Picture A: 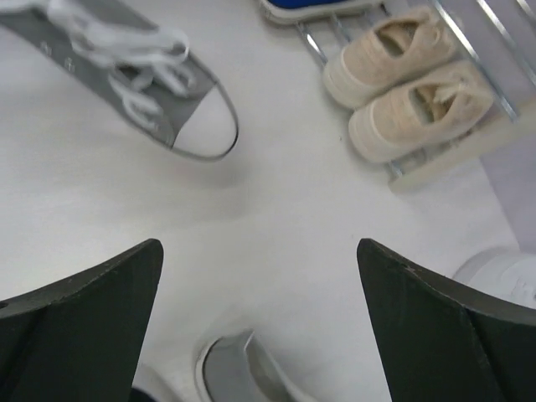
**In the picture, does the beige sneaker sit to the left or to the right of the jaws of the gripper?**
right

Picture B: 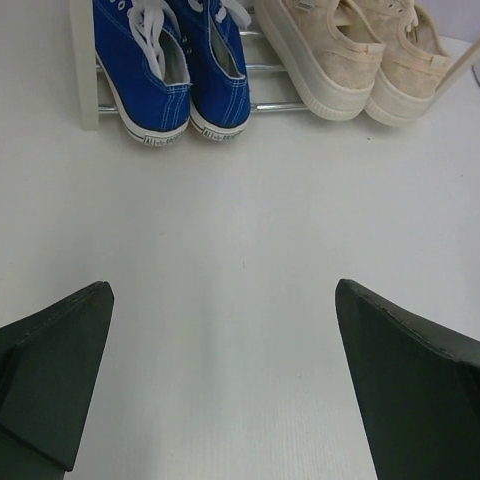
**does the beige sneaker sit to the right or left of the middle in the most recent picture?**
right

